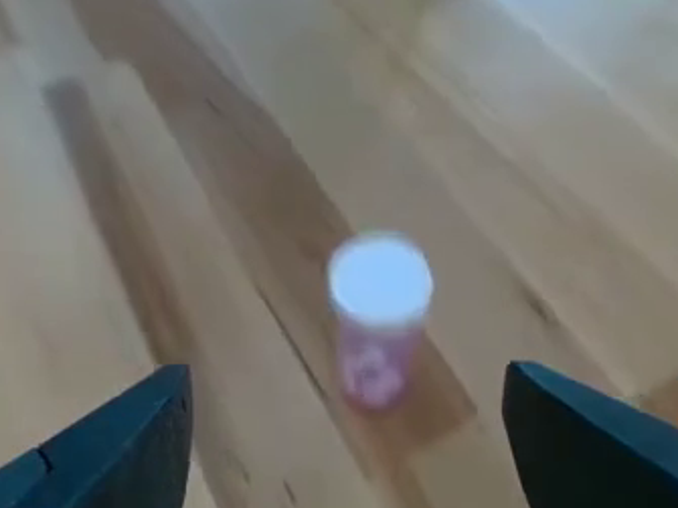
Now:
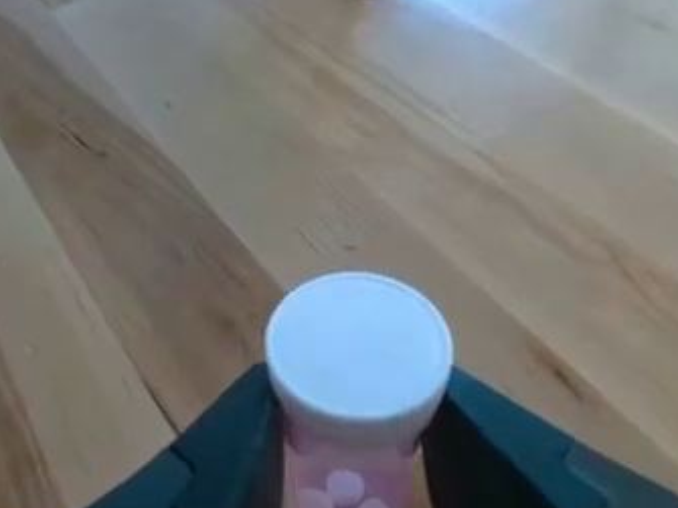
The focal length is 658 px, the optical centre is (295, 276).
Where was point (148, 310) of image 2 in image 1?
[257, 235]
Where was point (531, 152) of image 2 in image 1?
[549, 140]
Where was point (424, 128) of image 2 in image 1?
[469, 113]
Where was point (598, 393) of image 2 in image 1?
[559, 320]
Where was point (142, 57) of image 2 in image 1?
[254, 33]
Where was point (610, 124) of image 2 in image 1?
[616, 122]
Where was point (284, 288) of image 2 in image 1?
[353, 228]
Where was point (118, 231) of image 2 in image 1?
[236, 175]
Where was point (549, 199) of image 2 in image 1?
[555, 179]
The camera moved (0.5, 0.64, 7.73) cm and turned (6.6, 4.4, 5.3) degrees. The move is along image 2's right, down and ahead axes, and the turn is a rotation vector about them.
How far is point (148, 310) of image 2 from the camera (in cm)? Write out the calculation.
Match in image 1: (257, 235)
Lens distortion: small
Corrected for the turn = (257, 235) rotated by (-6.6, -4.4, -5.3) degrees = (206, 317)
Shift in x = 206 - 148 = 58 px
Pixels from centre = 206 - 295 = -89 px
Depth = (focal length · move right - pixels from centre · move ahead) / shift = (658 · 0.5 - (-89) · 7.73) / 58 = (329 - (-687.97)) / 58 = 1016.97 / 58 = 17.5 cm
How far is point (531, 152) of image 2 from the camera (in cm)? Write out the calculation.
Match in image 1: (549, 140)
Lens distortion: small
Corrected for the turn = (549, 140) rotated by (-6.6, -4.4, -5.3) degrees = (479, 200)
Shift in x = 479 - 531 = -52 px
Pixels from centre = 479 - 295 = 184 px
Depth = (focal length · move right - pixels from centre · move ahead) / shift = (658 · 0.5 - 184 · 7.73) / (-52) = (329 - 1422.32) / (-52) = -1093.32 / (-52) = 21.0 cm
